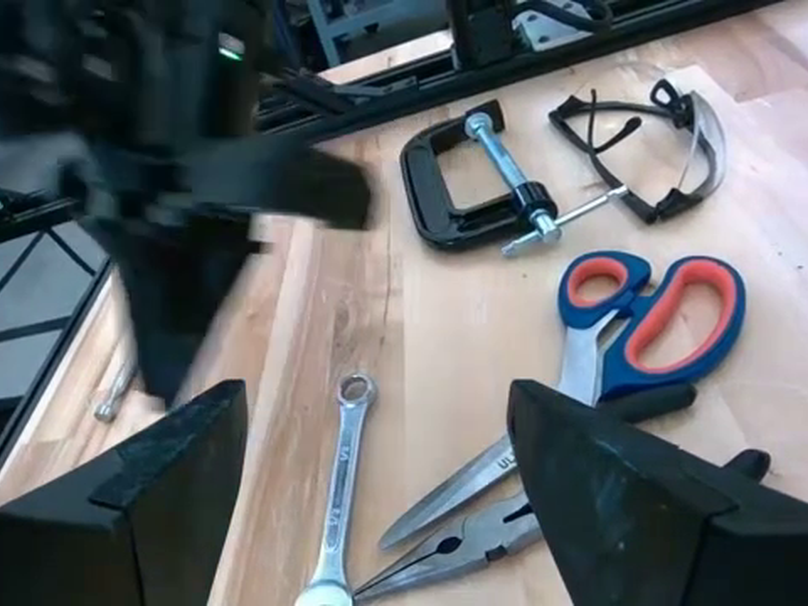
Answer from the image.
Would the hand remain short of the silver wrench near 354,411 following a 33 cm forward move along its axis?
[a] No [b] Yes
[a] No
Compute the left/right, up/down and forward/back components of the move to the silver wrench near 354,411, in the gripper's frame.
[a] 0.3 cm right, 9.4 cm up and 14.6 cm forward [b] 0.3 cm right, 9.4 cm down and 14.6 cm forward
[b] 0.3 cm right, 9.4 cm down and 14.6 cm forward
